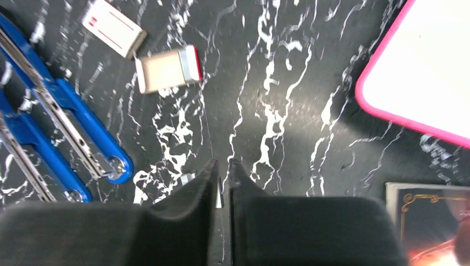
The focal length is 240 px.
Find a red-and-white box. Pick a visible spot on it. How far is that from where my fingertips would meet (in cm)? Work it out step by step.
Where the fingertips would meet: pixel (222, 163), depth ≈ 14.9 cm
Red-and-white box: pixel (105, 21), depth ≈ 31.5 cm
Forward = object depth − fingertip depth = 31.5 − 14.9 = 16.6 cm
Right of the fingertips ≈ -16.5 cm
Down from the fingertips ≈ -16.8 cm
Distance = √(forward² + right² + down²) = √(16.6² + (-16.5)² + (-16.8)²) = 28.8 cm
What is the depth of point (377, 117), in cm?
26.1
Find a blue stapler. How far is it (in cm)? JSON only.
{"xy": [57, 98], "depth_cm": 29.7}
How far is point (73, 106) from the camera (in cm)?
30.7
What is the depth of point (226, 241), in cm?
28.8
